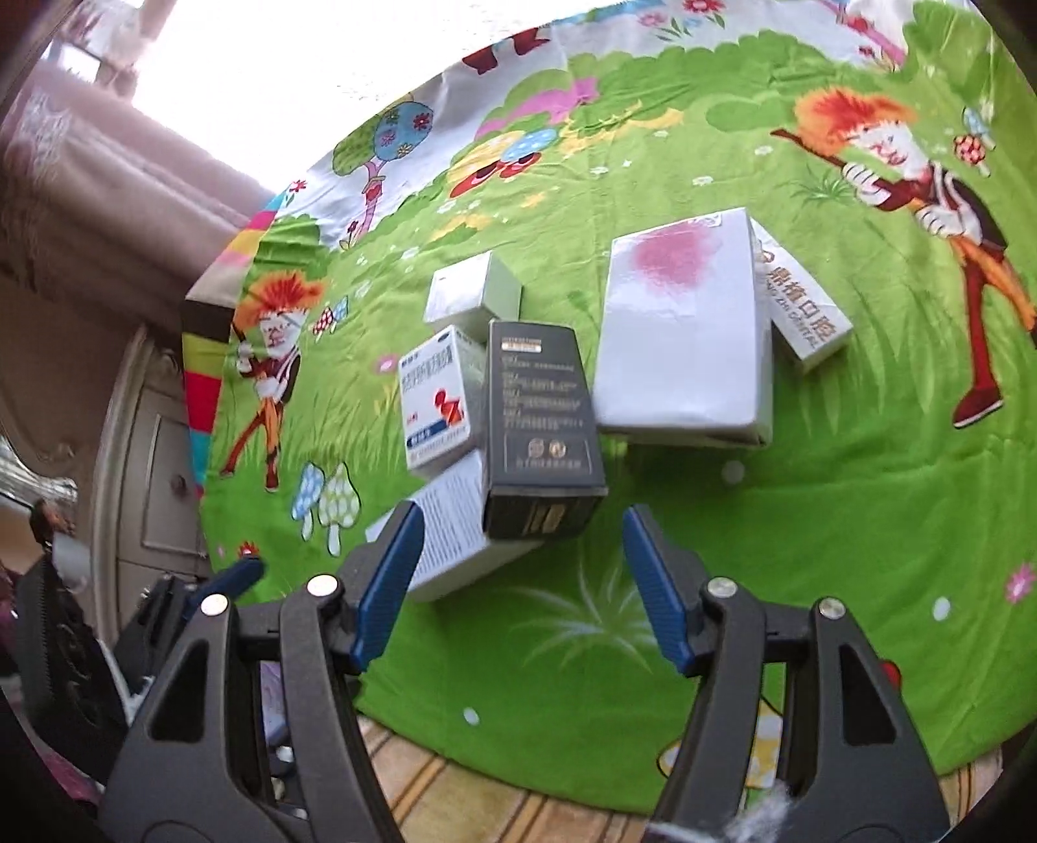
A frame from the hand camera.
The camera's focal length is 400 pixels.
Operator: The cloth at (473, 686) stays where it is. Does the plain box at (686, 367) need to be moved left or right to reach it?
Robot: left
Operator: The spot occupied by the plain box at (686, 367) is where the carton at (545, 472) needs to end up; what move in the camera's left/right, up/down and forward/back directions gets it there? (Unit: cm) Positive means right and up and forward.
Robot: [+4.9, +3.4, +0.7]
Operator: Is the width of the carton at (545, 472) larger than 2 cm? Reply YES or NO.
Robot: YES
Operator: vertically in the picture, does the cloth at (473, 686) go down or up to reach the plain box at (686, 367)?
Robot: up
